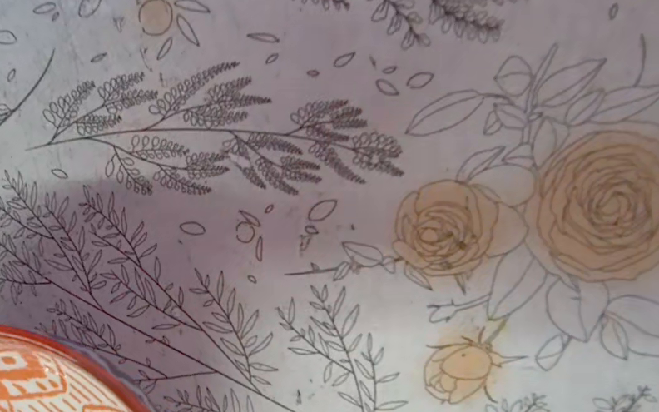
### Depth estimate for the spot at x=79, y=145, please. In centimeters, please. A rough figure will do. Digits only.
17

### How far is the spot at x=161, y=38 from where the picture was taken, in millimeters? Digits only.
174

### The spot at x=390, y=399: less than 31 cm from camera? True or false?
True

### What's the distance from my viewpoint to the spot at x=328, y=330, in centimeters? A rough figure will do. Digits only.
18

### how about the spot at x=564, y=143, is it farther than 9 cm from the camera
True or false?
True

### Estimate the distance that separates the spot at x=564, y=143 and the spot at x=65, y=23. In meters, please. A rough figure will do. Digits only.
0.15

